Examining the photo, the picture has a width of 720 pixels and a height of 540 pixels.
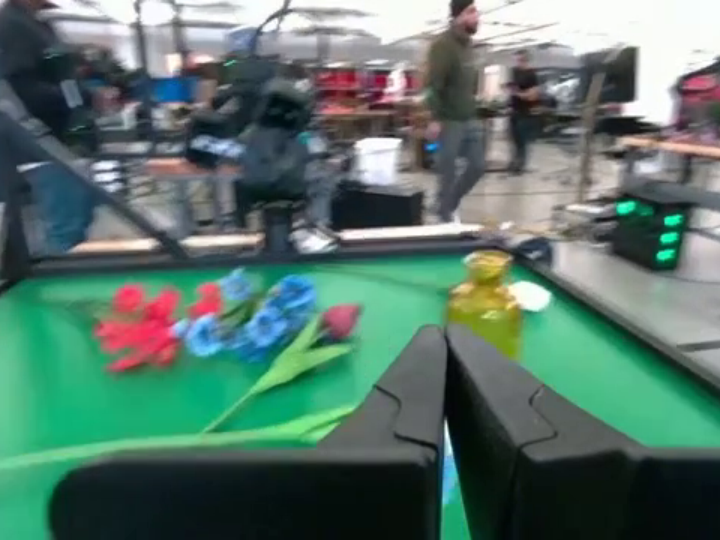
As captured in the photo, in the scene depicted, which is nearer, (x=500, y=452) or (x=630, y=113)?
(x=500, y=452)

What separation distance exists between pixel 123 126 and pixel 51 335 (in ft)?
6.009

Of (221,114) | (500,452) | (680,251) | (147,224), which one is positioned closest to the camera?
(500,452)

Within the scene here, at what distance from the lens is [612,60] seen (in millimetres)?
3529

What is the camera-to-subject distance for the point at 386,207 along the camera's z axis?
104.73 inches

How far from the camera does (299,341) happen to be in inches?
19.07

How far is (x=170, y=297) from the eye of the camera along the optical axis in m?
0.513

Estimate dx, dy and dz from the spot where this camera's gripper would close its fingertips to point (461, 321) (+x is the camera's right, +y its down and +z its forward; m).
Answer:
(0.067, 0.024, 0.284)

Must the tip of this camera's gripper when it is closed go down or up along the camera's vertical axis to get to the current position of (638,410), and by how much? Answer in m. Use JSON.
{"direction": "down", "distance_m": 0.101}

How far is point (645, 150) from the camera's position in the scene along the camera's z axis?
339.8 centimetres

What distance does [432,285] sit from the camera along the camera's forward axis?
673 mm

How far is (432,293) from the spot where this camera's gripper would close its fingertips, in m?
0.542

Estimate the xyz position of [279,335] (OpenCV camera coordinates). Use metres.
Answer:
(-0.079, 0.065, 0.487)

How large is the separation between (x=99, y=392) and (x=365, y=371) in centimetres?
23.5

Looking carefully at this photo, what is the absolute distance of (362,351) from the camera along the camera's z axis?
0.498 m

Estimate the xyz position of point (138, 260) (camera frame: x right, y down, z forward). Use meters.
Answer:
(-0.323, -0.014, 0.726)

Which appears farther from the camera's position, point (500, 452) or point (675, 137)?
point (675, 137)

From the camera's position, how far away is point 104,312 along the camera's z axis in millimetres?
512

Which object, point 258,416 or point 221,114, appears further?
point 221,114

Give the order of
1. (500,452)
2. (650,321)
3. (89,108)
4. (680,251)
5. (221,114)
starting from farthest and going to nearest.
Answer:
(680,251) > (650,321) > (89,108) > (221,114) > (500,452)

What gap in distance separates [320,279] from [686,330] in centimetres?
230.5

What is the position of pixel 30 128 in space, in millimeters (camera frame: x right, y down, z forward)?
(-430, -186, 651)

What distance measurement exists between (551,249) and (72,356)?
0.655 metres

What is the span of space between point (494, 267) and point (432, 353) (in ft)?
1.010

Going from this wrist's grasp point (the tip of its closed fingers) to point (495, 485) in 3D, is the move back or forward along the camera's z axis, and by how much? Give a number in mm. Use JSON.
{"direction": "back", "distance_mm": 42}

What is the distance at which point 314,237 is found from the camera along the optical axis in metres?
0.789

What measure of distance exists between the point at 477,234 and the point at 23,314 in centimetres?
66.5
